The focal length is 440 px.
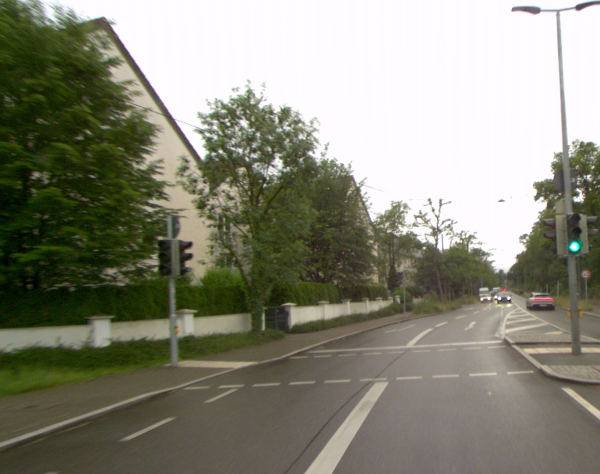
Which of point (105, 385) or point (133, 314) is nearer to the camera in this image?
point (105, 385)

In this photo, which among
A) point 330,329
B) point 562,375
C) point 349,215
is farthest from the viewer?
point 349,215

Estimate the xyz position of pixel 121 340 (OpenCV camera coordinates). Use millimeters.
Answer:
(-4552, 2895, 13556)

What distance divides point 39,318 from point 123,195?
12.3 feet

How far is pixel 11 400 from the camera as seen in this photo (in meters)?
9.38

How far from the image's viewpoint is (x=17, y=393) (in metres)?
9.61

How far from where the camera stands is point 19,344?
1251 centimetres

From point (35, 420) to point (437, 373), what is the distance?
22.5ft

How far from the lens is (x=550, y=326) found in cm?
1728

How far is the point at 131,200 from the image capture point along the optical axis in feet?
41.2

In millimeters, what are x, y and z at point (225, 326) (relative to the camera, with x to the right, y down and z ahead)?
(-2411, 3244, 16879)

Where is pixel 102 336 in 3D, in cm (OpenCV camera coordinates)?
(-482, 268, 1314)

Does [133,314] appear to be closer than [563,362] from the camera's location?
No

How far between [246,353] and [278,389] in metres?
6.19

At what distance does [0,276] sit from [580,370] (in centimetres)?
1302

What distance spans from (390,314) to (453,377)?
2568cm

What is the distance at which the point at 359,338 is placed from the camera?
18.2 metres

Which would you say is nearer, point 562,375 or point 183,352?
point 562,375

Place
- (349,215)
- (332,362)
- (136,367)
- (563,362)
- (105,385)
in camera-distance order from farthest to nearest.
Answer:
(349,215)
(136,367)
(332,362)
(105,385)
(563,362)

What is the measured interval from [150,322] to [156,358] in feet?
5.15

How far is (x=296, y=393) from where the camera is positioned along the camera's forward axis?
27.2ft

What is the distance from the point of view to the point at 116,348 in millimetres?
13299

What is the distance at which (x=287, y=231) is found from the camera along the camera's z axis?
17.9 metres
